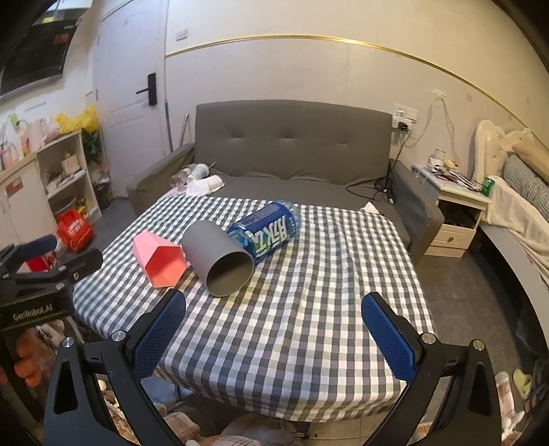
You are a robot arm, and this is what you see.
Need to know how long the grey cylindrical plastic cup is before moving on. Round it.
11 centimetres
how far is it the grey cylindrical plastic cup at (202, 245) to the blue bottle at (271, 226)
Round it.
10 centimetres
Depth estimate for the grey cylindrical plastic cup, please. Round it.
25 centimetres
